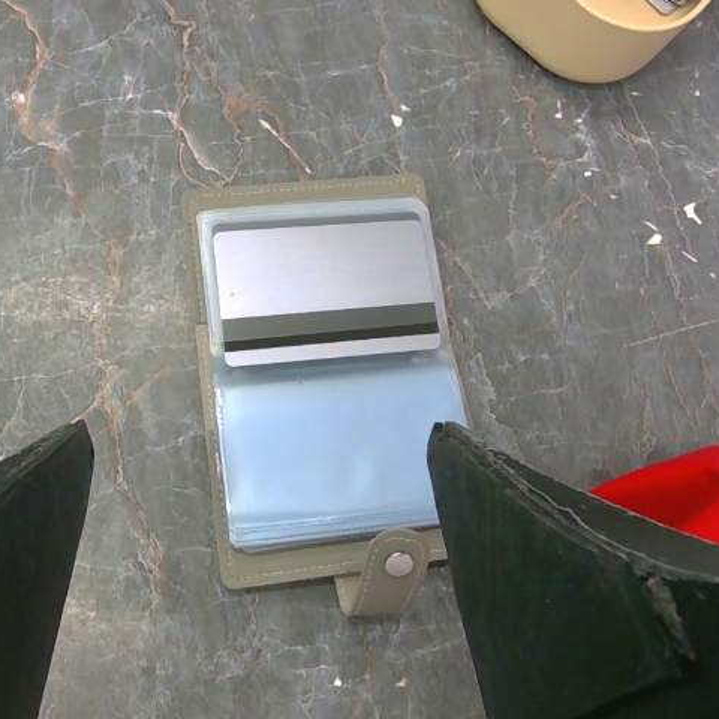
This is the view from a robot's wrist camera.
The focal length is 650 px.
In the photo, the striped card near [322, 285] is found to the right of the gripper.
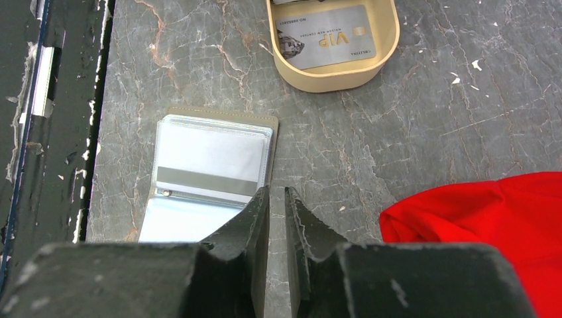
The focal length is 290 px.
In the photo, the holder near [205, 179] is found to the left of the gripper.
